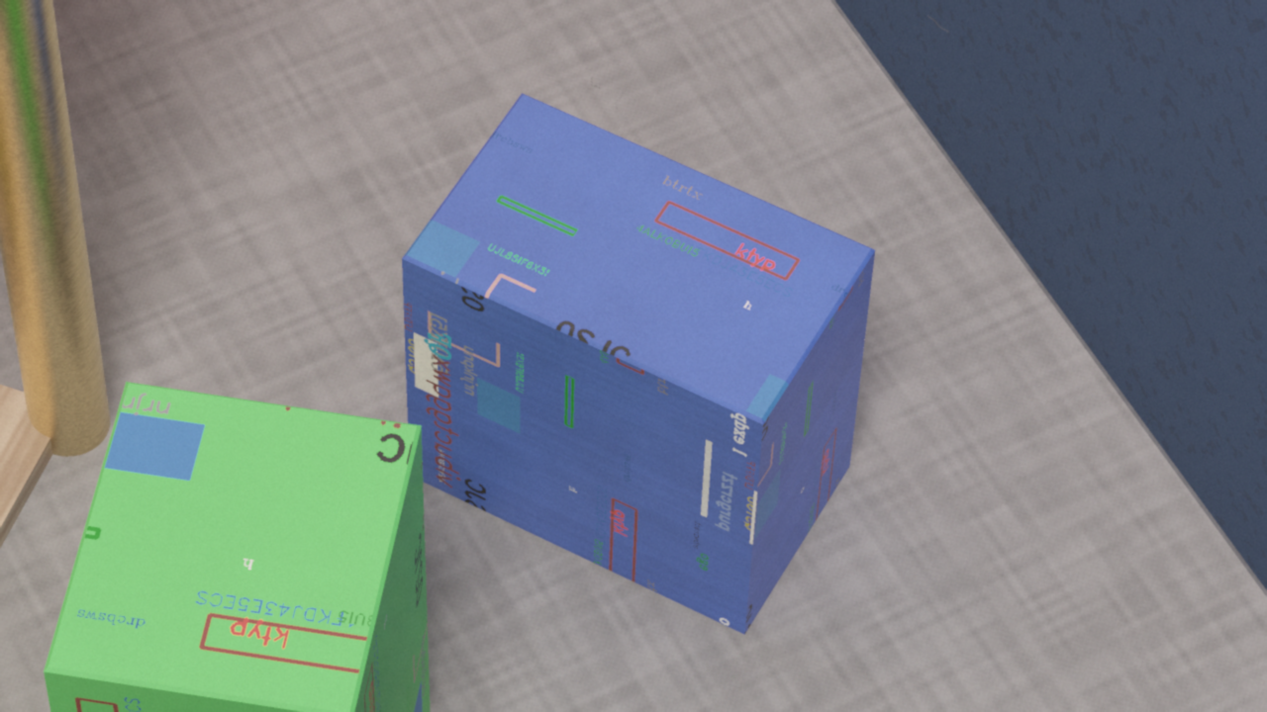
Question: From the box located at (633, 359), how far is the point at (382, 559)?
Answer: 0.096 meters.

Question: Camera-to-box located at (633, 359) range?
Answer: 0.932 meters.

Question: How far from the camera would you say the point at (1160, 236) is?
Answer: 1.247 meters.

Question: What depth would a depth sensor at the camera report for the point at (440, 569)?
Answer: 1.005 meters.

